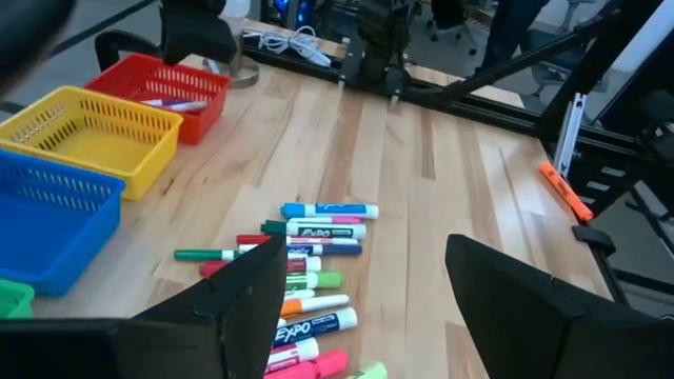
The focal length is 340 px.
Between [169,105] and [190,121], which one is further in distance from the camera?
[169,105]

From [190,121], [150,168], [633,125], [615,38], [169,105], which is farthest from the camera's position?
[633,125]

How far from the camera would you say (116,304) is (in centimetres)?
30.5

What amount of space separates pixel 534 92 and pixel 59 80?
2947mm

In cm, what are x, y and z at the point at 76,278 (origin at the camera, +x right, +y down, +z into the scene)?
(-24.0, 7.8, 30.8)

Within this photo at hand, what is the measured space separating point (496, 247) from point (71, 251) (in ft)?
1.52

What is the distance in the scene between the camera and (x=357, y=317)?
34.6cm

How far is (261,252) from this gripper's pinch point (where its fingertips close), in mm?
36

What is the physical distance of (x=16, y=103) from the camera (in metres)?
1.64

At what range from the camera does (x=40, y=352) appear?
0.04 metres

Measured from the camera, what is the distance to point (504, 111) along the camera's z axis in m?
0.70

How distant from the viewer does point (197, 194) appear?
411 millimetres

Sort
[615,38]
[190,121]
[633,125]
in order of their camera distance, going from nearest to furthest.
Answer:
[190,121], [615,38], [633,125]

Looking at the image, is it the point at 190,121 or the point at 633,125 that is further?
the point at 633,125

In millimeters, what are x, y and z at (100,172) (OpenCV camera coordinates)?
(-237, -21, 336)

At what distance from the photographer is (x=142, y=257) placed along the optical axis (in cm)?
34.1

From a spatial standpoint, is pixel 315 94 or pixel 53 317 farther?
pixel 315 94

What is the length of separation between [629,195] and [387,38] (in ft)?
8.38

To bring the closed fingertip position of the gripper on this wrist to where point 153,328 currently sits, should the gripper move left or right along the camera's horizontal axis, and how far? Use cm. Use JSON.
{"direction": "left", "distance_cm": 3.3}

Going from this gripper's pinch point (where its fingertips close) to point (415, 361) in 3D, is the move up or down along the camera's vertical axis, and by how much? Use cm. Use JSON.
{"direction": "down", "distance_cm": 14.3}

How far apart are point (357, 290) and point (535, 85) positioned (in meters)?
2.69

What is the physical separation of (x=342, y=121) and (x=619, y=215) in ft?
7.70

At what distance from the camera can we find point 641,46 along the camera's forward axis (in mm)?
2731

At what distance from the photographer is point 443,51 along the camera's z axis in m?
3.25

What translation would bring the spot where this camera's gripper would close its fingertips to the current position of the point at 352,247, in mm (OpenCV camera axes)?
(5, 44, 282)

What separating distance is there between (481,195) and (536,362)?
489 mm

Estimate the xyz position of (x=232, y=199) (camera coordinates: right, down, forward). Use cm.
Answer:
(-13.0, 0.8, 41.6)
